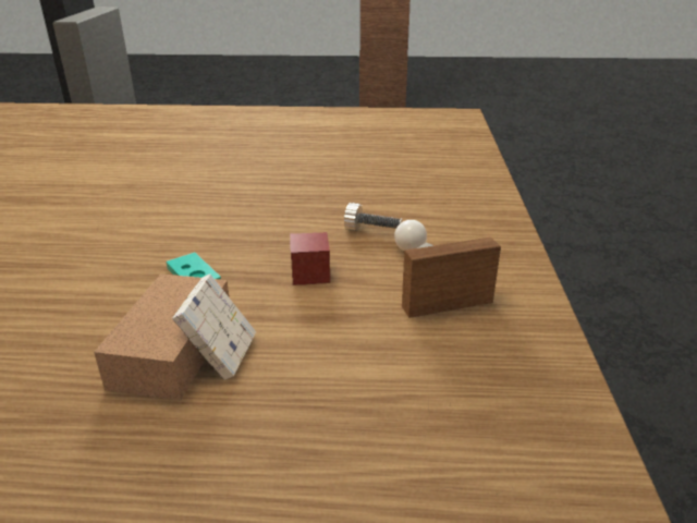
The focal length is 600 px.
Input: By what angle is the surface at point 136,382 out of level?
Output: 90°.
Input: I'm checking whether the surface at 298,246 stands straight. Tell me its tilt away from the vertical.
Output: 89°.
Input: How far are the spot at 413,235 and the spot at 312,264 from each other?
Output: 14.3 centimetres.
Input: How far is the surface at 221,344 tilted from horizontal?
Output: 58°.
